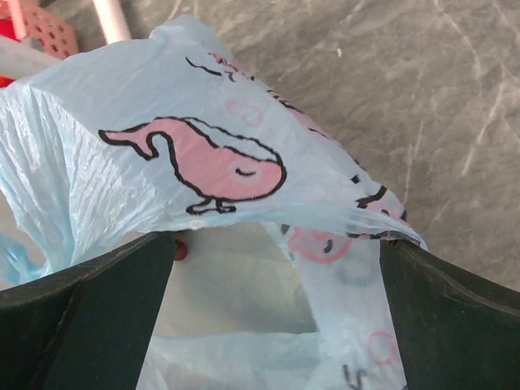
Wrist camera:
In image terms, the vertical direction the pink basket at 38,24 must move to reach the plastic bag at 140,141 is down.
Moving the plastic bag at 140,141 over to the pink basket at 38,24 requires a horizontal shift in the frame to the left.
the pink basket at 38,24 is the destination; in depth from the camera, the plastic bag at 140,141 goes farther
